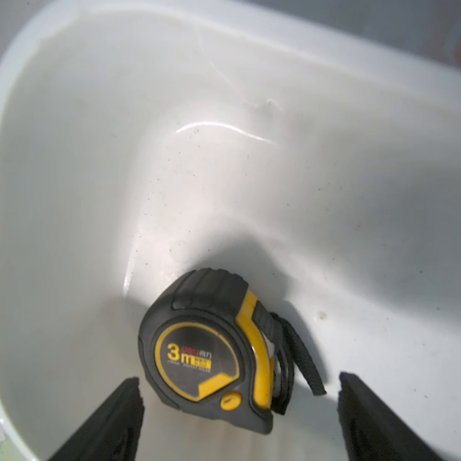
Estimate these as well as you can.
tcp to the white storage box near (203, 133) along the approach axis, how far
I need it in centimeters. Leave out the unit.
6.3
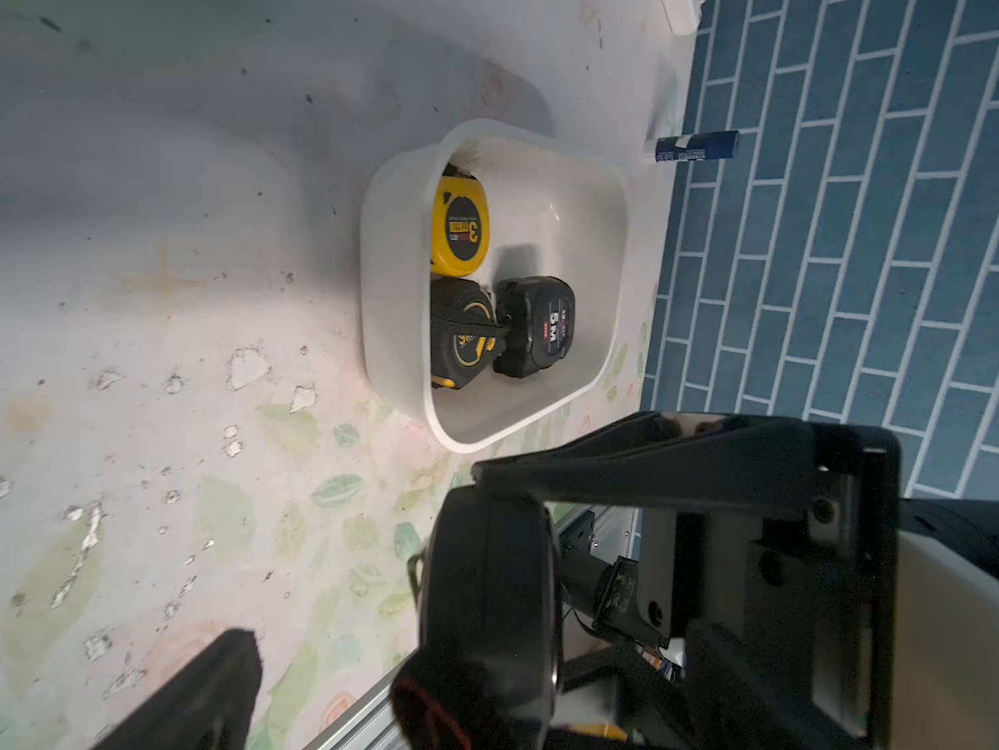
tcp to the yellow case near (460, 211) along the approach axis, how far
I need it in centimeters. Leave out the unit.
21.4
